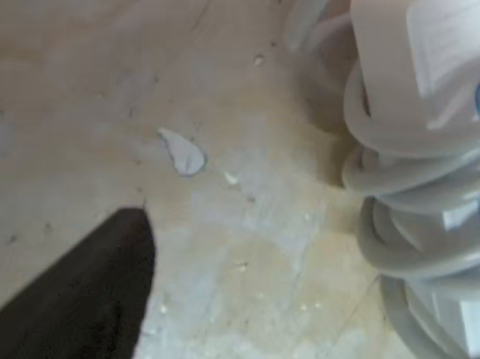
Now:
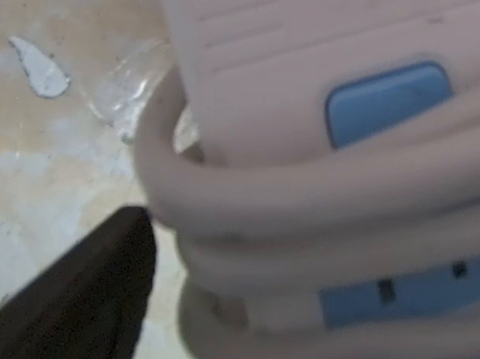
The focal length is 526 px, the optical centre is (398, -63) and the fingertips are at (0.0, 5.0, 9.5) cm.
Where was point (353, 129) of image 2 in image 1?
out of view
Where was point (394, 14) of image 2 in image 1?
out of view
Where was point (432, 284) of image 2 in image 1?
out of view
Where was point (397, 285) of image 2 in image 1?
out of view
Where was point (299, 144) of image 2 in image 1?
[466, 118]
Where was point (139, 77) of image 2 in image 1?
[257, 145]
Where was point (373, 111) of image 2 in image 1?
out of view
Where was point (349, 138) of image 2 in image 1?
out of view
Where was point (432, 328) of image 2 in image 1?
out of view
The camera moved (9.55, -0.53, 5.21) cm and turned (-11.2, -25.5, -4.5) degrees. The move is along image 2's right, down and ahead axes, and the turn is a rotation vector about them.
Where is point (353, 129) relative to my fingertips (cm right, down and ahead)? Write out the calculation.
In image 1: out of view, so can't triangulate
Depth by eye ≈ 7.7 cm
Right of the camera ≈ -0.7 cm
Down from the camera ≈ 2.6 cm
From the fingertips = (right, down, depth) - fingertips = (-0.7, 2.6, 7.7) - (0.0, 5.0, 9.5) = (-0.7, -2.4, -1.8) cm
Between the fingers? no
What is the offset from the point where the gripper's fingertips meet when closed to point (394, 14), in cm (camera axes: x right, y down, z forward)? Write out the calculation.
In image 1: out of view, so can't triangulate
Depth by eye ≈ 7.8 cm
Right of the camera = (x - centre x) × depth / focal length = (394 - 398) × 7.8 / 526 = -0.1 cm
Down from the camera = (y - centre y) × depth / focal length = (14 - (-63)) × 7.8 / 526 = 1.1 cm
From the fingertips = (right, down, depth) - fingertips = (-0.1, 1.1, 7.8) - (0.0, 5.0, 9.5) = (-0.1, -3.9, -1.7) cm
Between the fingers? no
